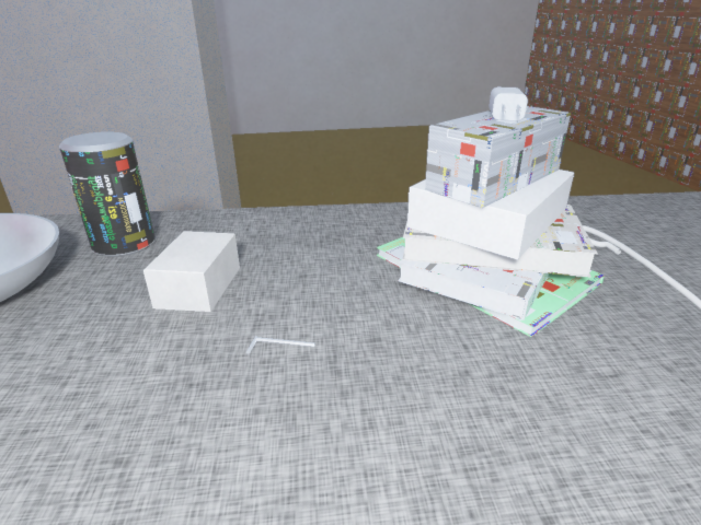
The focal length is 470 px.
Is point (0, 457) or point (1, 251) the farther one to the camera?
point (1, 251)

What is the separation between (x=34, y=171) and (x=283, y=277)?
1.592m

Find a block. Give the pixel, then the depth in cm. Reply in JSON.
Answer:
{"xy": [193, 271], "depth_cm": 41.1}

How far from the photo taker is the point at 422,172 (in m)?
2.757

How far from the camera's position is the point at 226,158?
1.909 metres

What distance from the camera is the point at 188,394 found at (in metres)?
0.340

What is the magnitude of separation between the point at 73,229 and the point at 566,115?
22.72 inches

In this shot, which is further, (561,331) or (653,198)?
(653,198)

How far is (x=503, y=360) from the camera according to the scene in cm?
36.4

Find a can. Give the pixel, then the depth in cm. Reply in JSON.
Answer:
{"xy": [108, 193], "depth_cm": 48.9}

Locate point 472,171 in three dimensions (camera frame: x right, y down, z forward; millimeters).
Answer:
(102, -76, 379)

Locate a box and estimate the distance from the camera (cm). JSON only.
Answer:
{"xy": [493, 154], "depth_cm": 36.5}

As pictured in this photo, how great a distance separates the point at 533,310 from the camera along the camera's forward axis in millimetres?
406

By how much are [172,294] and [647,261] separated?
488 mm

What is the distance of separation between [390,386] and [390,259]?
0.630 ft

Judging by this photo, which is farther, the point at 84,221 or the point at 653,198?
the point at 653,198

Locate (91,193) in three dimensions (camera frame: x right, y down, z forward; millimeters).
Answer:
(-259, -70, 485)

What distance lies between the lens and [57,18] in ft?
4.775

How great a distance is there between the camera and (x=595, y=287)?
45.5 centimetres

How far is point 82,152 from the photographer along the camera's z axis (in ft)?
1.527
